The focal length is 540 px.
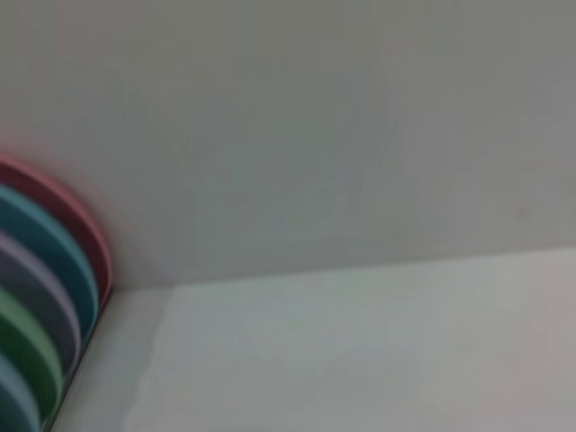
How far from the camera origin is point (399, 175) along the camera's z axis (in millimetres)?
376

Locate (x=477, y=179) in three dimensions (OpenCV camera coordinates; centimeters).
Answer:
(12.3, -2.5, 36.9)

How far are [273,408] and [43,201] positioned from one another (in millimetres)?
224

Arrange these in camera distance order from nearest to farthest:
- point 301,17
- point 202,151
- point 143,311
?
point 301,17 → point 202,151 → point 143,311

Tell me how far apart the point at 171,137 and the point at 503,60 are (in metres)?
0.22

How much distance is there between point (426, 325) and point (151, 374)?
0.21 meters

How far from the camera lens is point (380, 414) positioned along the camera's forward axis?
1.105 ft

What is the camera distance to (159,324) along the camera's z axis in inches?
18.23

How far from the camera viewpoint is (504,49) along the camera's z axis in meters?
0.31

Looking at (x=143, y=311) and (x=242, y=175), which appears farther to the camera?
(x=143, y=311)

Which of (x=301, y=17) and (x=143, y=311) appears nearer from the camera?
(x=301, y=17)

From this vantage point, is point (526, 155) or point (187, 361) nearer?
point (526, 155)

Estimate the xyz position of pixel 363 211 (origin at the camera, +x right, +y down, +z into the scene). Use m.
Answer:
(0.051, -0.004, 0.401)

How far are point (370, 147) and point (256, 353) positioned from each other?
172mm

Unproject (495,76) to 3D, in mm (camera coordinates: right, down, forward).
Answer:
(117, -83, 321)

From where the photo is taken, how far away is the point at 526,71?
317mm

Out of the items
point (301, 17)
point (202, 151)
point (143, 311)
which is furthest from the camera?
point (143, 311)

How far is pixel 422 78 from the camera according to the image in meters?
0.33

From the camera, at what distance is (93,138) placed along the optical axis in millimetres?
393

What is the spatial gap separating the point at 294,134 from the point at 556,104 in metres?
0.16

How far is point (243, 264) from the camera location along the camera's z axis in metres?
0.46

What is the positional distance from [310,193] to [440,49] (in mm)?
136

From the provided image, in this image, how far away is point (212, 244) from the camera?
449mm
